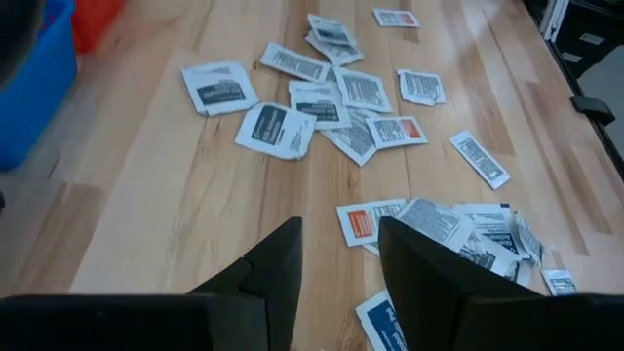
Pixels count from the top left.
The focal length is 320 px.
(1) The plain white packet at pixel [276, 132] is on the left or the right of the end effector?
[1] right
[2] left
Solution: [2] left
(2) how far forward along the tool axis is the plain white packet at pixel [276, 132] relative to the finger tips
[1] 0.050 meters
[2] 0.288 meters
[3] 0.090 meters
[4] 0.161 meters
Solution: [4] 0.161 meters
